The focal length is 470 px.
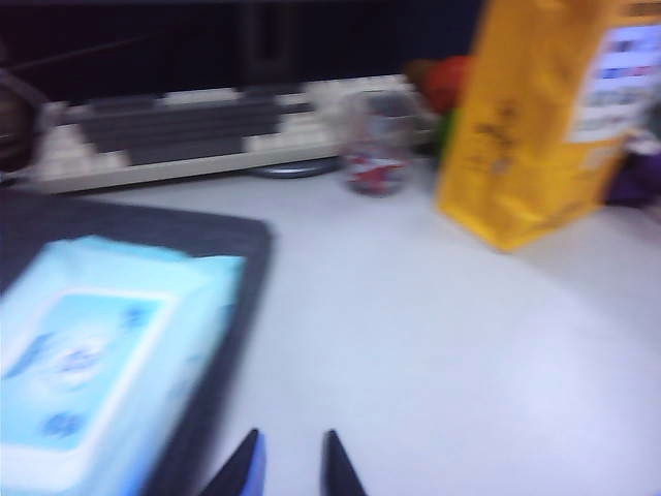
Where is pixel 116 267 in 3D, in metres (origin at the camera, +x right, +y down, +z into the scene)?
(-0.135, 0.011, 0.285)

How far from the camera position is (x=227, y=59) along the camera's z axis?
1.908 ft

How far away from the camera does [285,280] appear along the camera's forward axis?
38.5 cm

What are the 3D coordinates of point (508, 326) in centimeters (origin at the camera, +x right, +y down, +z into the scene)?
(12.9, 5.9, 35.9)

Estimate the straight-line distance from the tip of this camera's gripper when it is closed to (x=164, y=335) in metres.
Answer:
0.171

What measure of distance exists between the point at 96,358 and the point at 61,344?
0.022 metres

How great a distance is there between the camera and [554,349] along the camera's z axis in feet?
1.125

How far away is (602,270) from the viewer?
0.421m

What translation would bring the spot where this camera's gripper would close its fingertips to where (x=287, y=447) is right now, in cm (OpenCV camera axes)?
(-2.0, 7.6, 17.5)

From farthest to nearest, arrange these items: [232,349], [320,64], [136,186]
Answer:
[320,64] > [136,186] > [232,349]

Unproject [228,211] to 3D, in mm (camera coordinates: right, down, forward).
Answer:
(-109, -38, 464)

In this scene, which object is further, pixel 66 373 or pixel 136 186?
pixel 136 186

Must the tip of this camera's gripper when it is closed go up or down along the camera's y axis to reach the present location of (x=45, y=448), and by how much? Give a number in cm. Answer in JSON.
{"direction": "down", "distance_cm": 4.4}

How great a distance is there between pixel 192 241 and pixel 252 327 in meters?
0.093

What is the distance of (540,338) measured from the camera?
13.81 inches

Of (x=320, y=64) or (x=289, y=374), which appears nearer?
(x=289, y=374)

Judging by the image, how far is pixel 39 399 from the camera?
0.210 meters

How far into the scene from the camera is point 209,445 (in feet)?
0.876

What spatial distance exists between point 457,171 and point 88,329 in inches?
13.34

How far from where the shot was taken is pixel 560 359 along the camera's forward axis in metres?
0.336

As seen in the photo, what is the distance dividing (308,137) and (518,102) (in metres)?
0.233

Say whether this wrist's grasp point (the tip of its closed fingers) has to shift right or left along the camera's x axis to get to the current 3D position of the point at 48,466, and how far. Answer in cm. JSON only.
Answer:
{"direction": "left", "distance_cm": 10.6}

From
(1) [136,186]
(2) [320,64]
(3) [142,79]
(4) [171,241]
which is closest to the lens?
(4) [171,241]

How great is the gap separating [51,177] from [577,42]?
1.485 feet

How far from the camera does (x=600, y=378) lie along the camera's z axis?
324 millimetres

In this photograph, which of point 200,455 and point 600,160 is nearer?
point 200,455

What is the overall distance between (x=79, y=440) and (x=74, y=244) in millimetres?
149
